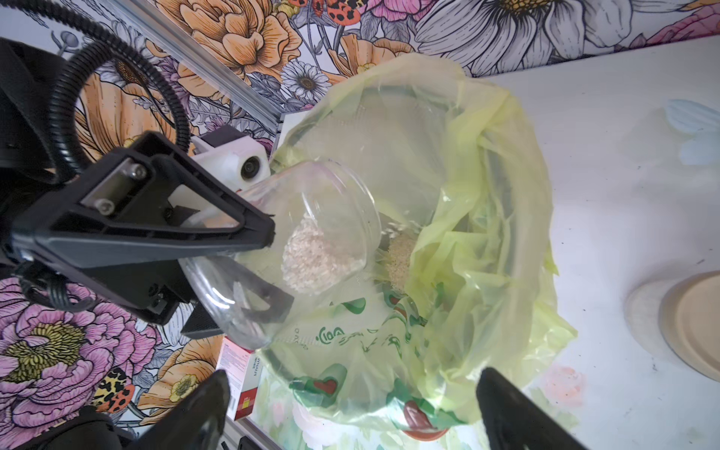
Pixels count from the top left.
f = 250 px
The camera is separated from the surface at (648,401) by 27.2 cm.
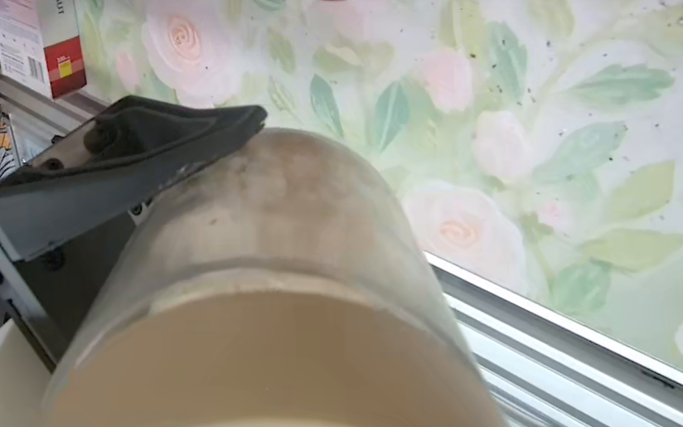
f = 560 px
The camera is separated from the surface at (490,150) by 36.9 cm.
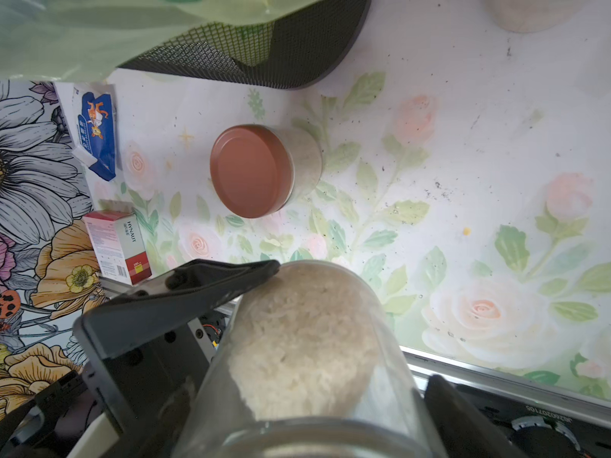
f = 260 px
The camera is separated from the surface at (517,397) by 30.5 cm.
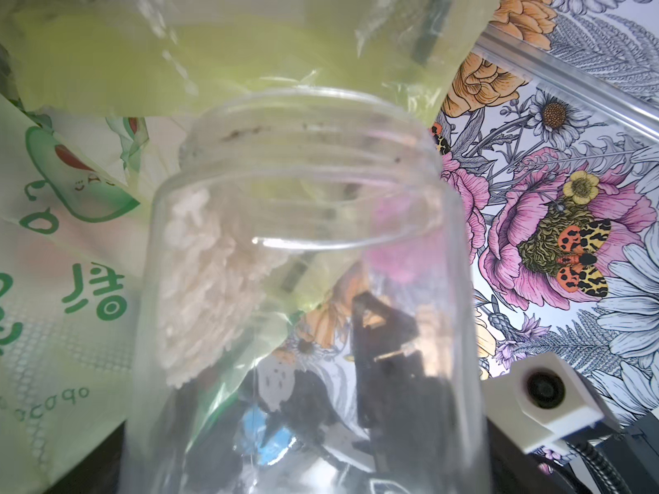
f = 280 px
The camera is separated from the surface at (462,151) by 68.9 cm.
